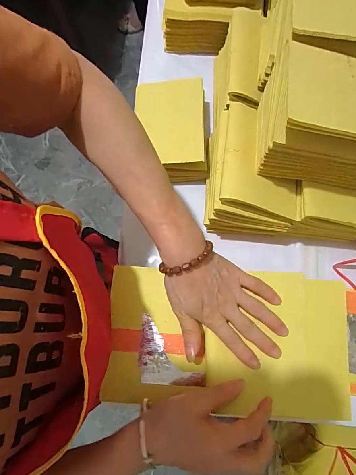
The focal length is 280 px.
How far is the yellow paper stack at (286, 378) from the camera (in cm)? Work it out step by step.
Edge pixels: (111, 334), (347, 350)
Physical size ≈ 26.9 cm
Apparent size = √((347 − 111)² + (350 − 334)²) = 237 px
Depth = focal length × physical size / apparent size = 280 × 26.9 / 237 = 31.8 cm
